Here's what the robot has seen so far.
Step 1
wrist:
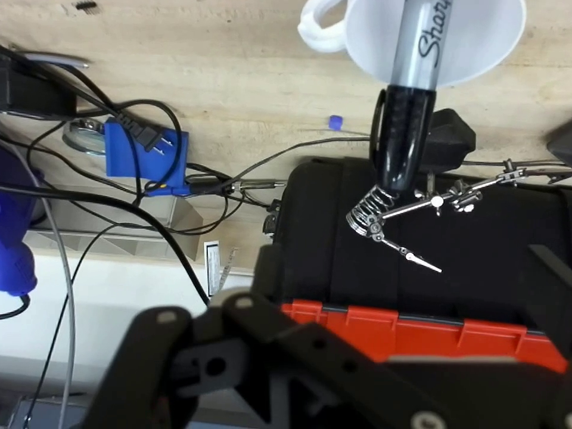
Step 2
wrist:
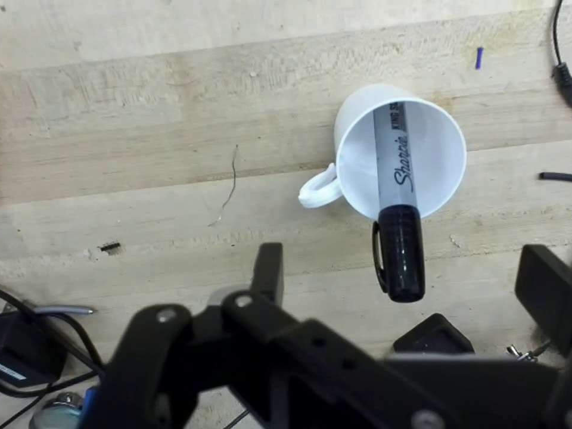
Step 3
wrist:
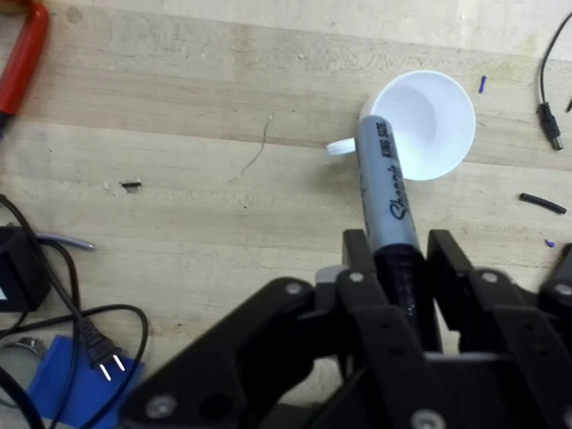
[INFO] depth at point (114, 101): 14.6 inches
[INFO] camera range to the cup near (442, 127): 12.2 inches
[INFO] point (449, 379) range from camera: 3.4 inches
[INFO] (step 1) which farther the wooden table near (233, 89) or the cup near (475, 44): The wooden table
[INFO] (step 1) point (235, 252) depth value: 28.0 inches
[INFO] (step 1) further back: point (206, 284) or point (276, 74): Point (206, 284)
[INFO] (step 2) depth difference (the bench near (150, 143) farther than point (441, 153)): 2.8 inches
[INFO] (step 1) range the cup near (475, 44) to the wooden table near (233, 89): 9.0 inches
